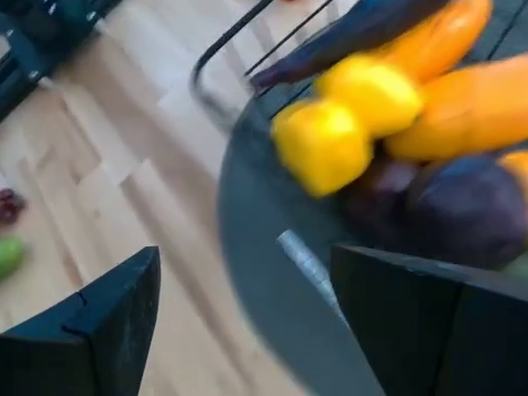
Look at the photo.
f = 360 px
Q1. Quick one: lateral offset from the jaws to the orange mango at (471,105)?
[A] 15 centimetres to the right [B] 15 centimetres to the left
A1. [A]

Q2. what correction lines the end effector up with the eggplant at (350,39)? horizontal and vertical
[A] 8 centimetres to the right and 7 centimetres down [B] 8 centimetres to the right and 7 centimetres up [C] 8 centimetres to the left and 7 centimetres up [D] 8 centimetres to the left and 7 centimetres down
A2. [B]

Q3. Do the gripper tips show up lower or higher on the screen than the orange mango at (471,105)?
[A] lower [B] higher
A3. [A]

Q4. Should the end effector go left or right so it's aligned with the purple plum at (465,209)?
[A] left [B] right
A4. [B]

